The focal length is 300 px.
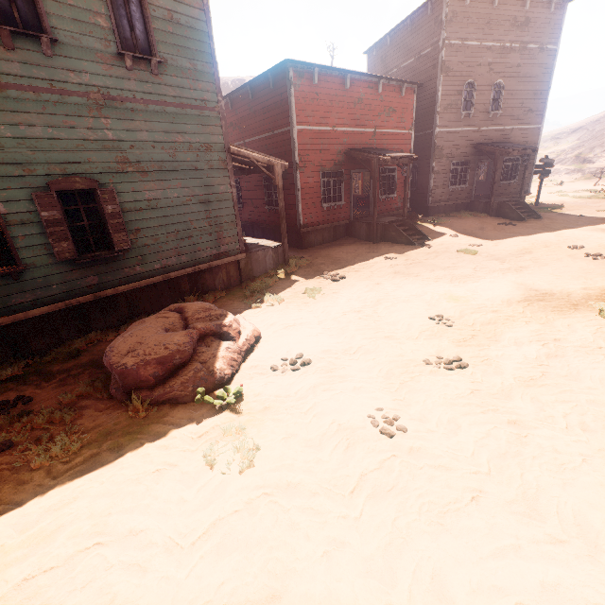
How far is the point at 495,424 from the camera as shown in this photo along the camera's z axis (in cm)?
372

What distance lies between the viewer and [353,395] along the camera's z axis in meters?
4.47

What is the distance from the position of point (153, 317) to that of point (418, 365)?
4.99 meters

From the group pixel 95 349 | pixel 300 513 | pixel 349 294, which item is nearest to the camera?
pixel 300 513

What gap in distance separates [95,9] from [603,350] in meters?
11.6

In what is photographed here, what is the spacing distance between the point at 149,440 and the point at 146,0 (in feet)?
29.1

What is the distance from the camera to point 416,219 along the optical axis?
1705 centimetres

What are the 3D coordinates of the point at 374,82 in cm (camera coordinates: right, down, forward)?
(333, -1012, 1393)

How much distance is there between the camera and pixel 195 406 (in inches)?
179

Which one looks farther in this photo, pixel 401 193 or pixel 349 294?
pixel 401 193

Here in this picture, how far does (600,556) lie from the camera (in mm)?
2199

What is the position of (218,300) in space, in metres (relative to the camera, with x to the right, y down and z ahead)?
(-2.49, -0.07, 9.02)

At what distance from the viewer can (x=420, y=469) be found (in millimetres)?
3066

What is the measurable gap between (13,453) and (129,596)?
9.13ft

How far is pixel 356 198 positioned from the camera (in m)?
18.8

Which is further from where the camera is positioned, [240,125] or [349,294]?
[240,125]

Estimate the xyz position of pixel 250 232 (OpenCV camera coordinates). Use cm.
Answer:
(-300, -410, 1762)

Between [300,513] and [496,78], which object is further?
[496,78]

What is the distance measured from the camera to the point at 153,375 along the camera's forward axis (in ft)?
14.9

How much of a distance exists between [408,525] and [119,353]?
4.47 meters

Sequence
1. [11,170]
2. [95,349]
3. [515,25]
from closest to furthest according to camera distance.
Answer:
[11,170] → [95,349] → [515,25]

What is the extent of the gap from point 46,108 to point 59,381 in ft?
17.2

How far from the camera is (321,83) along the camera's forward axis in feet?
40.4
